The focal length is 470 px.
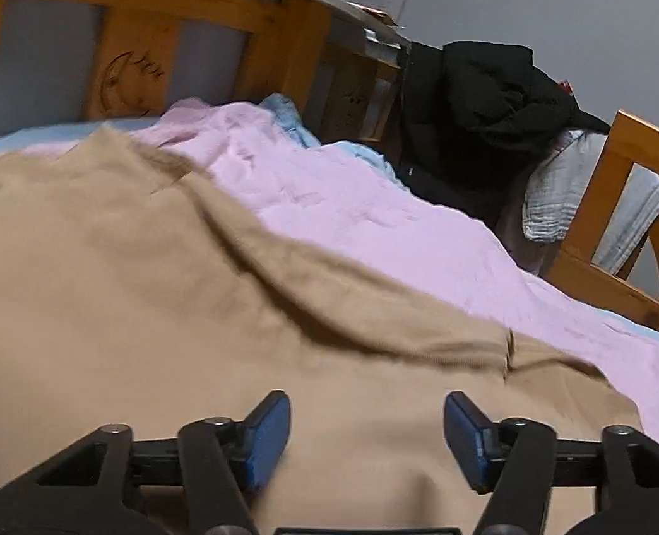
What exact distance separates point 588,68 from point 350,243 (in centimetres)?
202.1

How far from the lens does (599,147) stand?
2.824 feet

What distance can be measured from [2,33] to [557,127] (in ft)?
3.08

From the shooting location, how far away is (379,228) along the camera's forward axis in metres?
0.48

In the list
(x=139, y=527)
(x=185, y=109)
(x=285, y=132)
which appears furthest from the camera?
(x=285, y=132)

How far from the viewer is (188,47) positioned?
0.61m

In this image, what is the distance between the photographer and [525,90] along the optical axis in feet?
2.72

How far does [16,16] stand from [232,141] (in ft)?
1.05

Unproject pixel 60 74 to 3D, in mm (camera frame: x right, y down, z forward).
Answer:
(-341, -243, 490)

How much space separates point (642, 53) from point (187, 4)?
201.7cm

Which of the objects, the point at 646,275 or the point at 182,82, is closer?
the point at 182,82

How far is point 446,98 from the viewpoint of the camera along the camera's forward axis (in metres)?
0.89

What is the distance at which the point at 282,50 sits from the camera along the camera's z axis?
72.1cm

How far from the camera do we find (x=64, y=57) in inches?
18.88

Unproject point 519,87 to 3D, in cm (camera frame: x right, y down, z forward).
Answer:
(36.7, -36.0, 83.0)

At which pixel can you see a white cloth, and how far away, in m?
(552, 207), 0.903 m

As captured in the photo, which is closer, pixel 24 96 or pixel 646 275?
pixel 24 96

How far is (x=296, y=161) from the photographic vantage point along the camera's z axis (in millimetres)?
552

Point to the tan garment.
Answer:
[78,295]
